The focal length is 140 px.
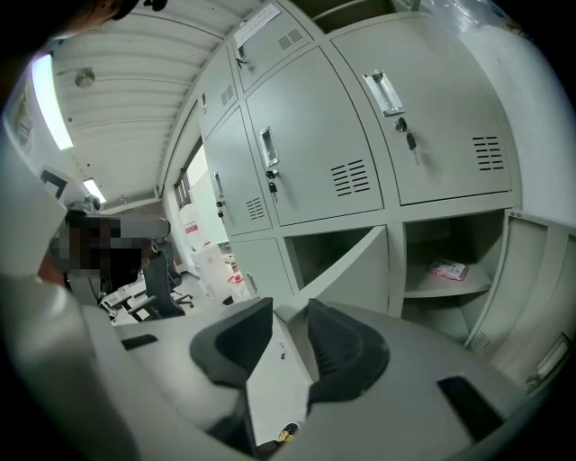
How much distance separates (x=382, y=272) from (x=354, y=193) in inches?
6.27

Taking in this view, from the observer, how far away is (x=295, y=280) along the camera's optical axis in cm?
41.8

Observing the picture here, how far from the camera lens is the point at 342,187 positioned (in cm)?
26.2

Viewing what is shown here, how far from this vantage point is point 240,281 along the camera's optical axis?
4.150 feet

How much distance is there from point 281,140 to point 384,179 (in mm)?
253

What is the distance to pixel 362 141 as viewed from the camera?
211 millimetres

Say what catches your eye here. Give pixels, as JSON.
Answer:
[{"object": "open locker door", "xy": [355, 257]}, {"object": "shelved packet", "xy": [447, 270]}]

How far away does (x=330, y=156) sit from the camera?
0.253 m

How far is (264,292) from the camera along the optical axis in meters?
0.547

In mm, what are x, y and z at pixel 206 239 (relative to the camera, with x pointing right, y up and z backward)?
(-961, -95, -1434)

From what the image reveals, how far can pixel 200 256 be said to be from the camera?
1.336 m

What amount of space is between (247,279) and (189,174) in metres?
3.115

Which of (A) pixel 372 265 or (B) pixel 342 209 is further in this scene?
(B) pixel 342 209

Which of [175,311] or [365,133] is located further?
[175,311]

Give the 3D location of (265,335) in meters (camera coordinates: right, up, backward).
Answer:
(-0.017, -0.077, -0.086)

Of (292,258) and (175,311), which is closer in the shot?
(292,258)

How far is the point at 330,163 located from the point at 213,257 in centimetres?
157.5

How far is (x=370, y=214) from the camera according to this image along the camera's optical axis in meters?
0.246
